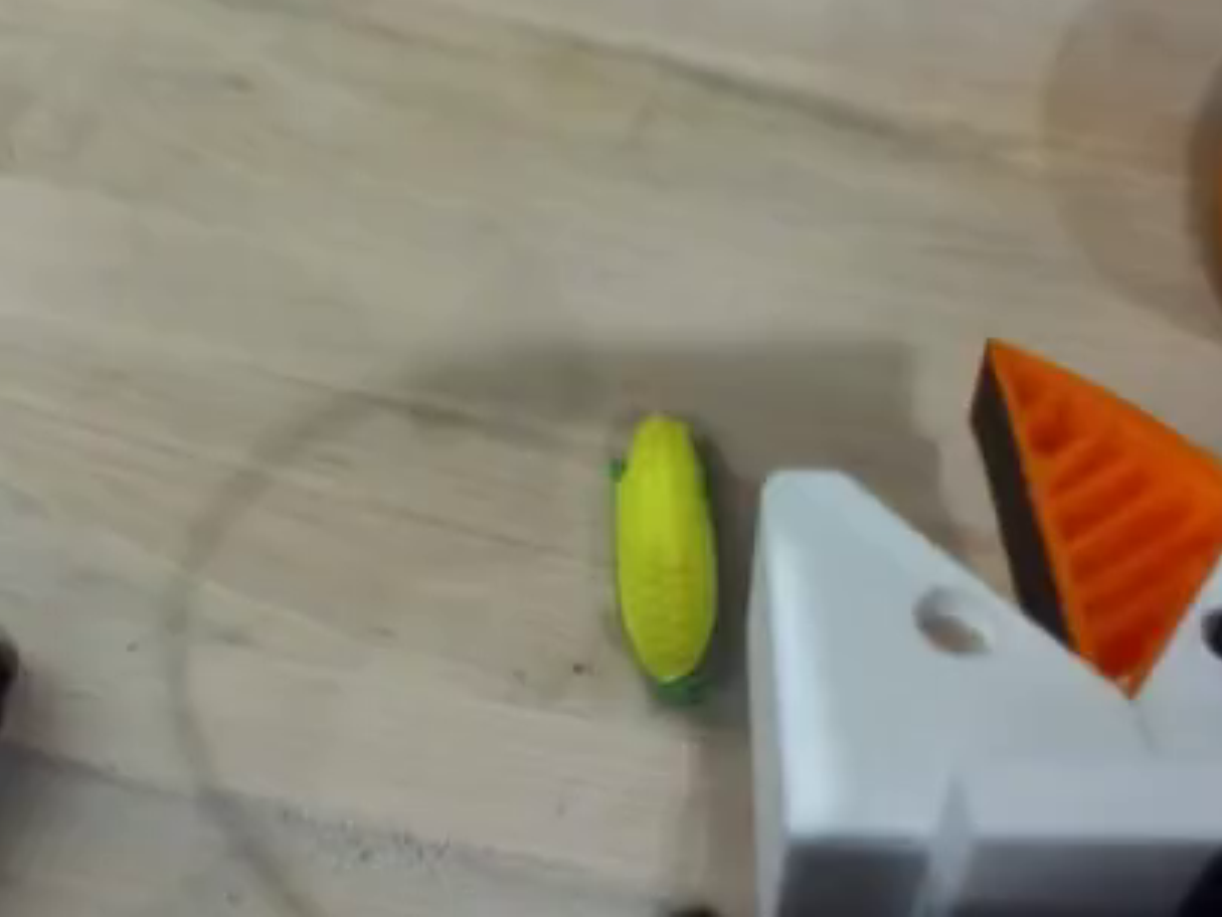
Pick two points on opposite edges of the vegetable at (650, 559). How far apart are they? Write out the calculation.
Physical size ≈ 3.4 cm
Edge pixels: (613, 561), (718, 558)
Size in the image = √((718 - 613)² + (561 - 558)²) = 105 px
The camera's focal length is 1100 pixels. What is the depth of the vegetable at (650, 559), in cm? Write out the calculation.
Depth = focal length × physical size / size in the image = 1100 × 3.4 / 105 = 35.6 cm
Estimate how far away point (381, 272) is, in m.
0.390
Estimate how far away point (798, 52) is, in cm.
40.9
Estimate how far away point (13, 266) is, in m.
0.380
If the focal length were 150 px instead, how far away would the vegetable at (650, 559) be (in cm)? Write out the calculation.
Depth = focal length × physical size / size in the image = 150 × 3.4 / 105 = 4.9 cm
